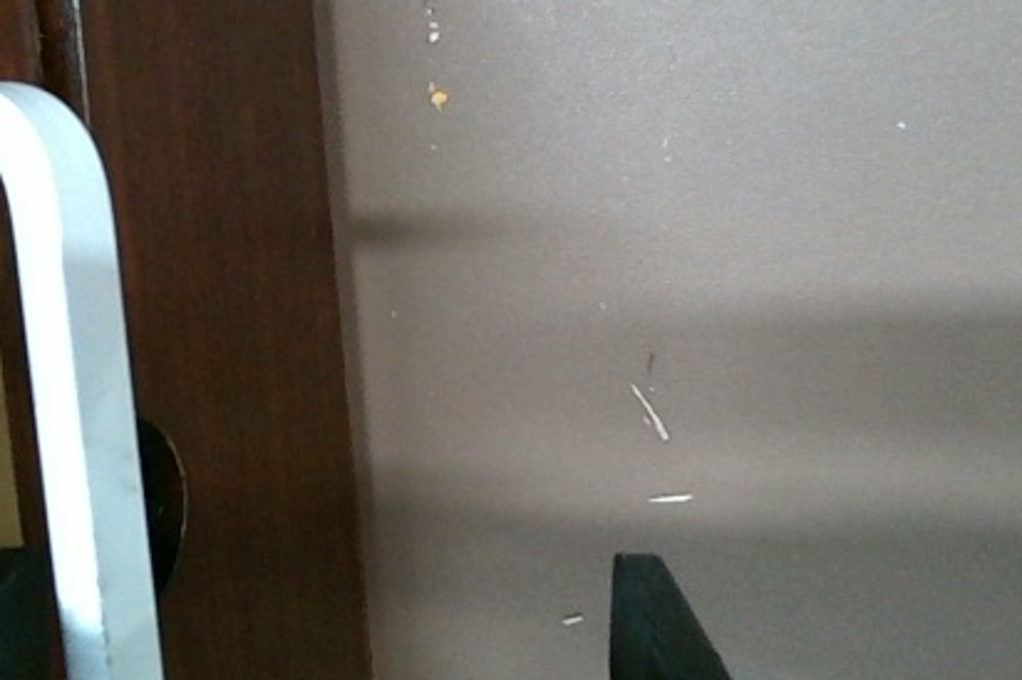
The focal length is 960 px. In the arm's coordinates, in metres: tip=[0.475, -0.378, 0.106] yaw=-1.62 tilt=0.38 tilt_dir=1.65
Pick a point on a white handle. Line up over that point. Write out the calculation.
White handle: at (28, 132)
Where the gripper would land: (504, 380)
Gap right in the picture ≈ -0.024 m
Gap up in the picture ≈ 0.077 m
Picture right, in the arm's axes = (cos(yaw), sin(yaw)) = (cos(-1.62), sin(-1.62)) = (-0.049, -0.999)
Picture up, in the arm's axes = (-sin(yaw), cos(yaw)) = (0.999, -0.049)
Move = gap right · picture right + gap up · picture up = -0.024 · (-0.049, -0.999) + 0.077 · (0.999, -0.049) = (0.078, 0.020) m
New position = tip + move = (0.475, -0.378) + (0.078, 0.020) = (0.553, -0.358) m
Distance to move = √(0.078² + 0.020²) = 0.081 m
Lined up before the move (within 0.02 m)? 0.081 ≥ 0.02, so no
